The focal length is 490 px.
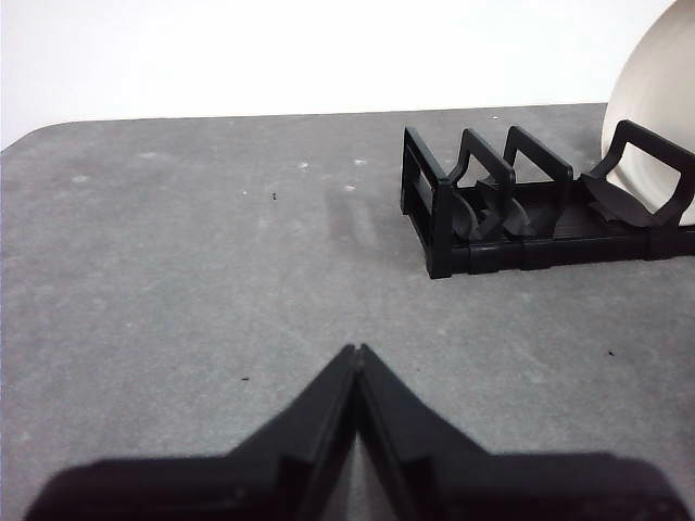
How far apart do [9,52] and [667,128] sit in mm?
772

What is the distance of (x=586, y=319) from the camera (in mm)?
325

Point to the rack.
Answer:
(512, 212)

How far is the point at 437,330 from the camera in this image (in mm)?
318

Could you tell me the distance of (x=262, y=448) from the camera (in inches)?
3.15

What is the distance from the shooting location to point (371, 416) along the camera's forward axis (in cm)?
9.5

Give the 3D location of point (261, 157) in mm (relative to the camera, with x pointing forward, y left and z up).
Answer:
(571, 109, 120)

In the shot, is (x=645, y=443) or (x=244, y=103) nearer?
(x=645, y=443)

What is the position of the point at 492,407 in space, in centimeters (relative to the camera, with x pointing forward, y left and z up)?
(26.6, -7.4, -7.9)

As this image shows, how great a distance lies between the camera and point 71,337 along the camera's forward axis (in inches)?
12.37

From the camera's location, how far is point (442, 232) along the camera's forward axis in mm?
350

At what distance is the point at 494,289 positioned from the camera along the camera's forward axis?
0.354 meters

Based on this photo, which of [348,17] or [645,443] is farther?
[348,17]

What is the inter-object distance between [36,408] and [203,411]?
0.091m

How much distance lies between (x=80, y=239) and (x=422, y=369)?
0.310m

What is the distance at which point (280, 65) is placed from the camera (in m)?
0.682

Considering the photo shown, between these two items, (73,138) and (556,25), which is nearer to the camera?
(73,138)

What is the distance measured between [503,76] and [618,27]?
0.555ft

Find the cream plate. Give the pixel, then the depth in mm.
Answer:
(656, 107), 443 mm
